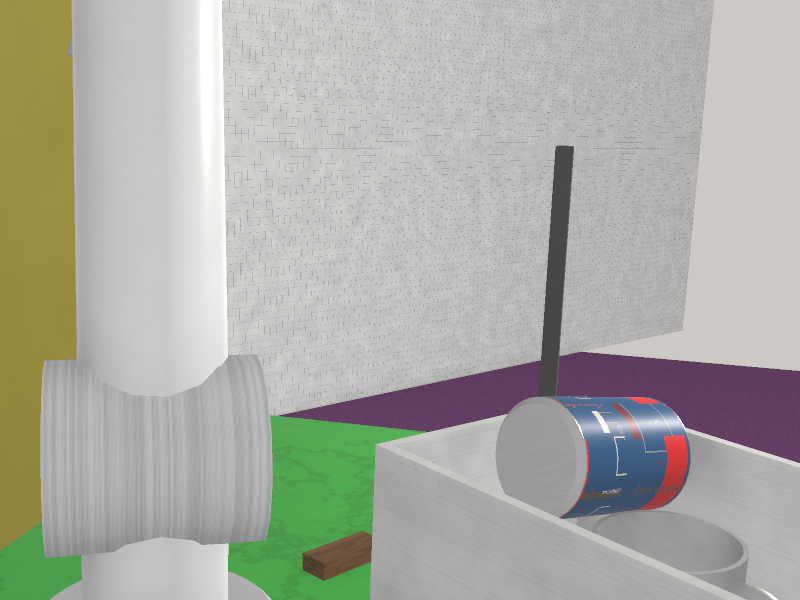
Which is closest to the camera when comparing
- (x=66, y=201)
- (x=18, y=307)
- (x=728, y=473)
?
(x=728, y=473)

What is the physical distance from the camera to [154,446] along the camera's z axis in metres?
0.530

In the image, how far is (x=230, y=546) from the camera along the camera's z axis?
0.773 meters

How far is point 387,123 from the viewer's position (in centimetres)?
414.8

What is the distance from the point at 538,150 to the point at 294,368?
161.0 centimetres

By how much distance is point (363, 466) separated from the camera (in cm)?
95.3

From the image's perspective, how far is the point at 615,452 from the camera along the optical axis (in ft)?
2.015

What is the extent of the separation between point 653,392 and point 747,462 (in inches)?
158.16

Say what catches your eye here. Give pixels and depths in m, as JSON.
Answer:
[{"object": "can", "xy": [592, 454], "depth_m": 0.601}]

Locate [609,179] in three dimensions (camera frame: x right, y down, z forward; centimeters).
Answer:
(104.9, -60.3, 519.2)

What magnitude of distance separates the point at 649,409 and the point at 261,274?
3.272 meters

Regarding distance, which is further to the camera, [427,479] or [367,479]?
[367,479]

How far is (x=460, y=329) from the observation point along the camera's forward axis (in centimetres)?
464.0

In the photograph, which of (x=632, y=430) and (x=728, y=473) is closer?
(x=632, y=430)

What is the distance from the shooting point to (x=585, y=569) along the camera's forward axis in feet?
1.718

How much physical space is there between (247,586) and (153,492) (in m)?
0.136

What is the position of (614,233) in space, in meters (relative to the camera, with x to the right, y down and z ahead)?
(1.096, -0.340, 5.297)

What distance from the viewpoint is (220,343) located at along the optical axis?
0.571 meters
